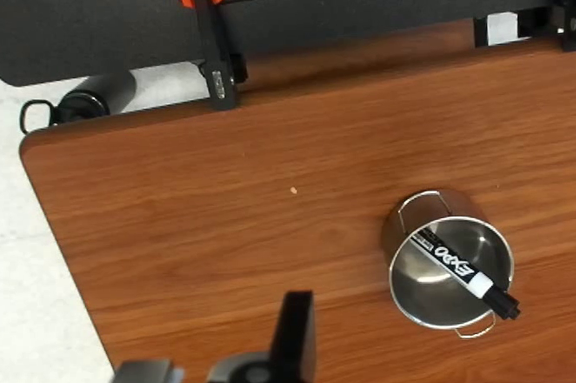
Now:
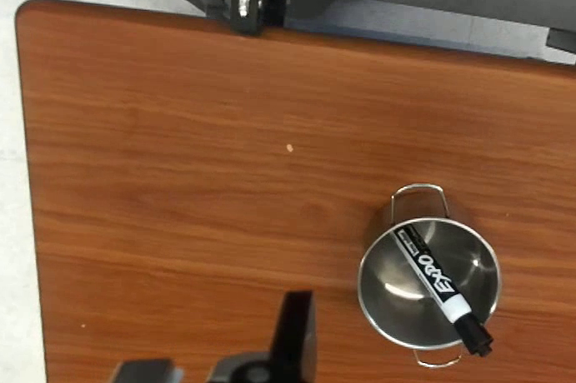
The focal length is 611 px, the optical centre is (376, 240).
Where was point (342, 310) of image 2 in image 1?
[379, 309]
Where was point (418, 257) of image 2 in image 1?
[435, 251]
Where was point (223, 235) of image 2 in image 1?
[259, 279]
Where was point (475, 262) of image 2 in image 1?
[482, 239]
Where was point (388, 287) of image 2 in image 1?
[417, 279]
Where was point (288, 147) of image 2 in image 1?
[292, 190]
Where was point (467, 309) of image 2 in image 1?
[489, 283]
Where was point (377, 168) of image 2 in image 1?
[374, 183]
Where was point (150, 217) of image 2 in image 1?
[192, 285]
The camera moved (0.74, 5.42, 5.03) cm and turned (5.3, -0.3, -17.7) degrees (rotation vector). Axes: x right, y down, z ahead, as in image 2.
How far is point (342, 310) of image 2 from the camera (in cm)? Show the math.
Match in image 1: (379, 309)
Lens distortion: small
With the camera's turn undone = (379, 309) rotated by (-5.3, 0.3, 17.7) degrees = (352, 364)
Shift in y = 364 - 310 = 54 px
Pixels from centre = 364 - 240 = 124 px
Depth = (focal length · move down - pixels from centre · move ahead) / shift = (611 · 5.42 - 124 · 5.03) / 54 = (3311.62 - 623.72) / 54 = 2687.9 / 54 = 49.8 cm
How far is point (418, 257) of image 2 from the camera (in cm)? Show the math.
Match in image 1: (435, 251)
Lens distortion: small
With the camera's turn undone = (435, 251) rotated by (-5.3, 0.3, 17.7) degrees = (424, 325)
Shift in y = 325 - 257 = 68 px
Pixels from centre = 325 - 240 = 85 px
Depth = (focal length · move down - pixels from centre · move ahead) / shift = (611 · 5.42 - 85 · 5.03) / 68 = (3311.62 - 427.55) / 68 = 2884.07 / 68 = 42.4 cm
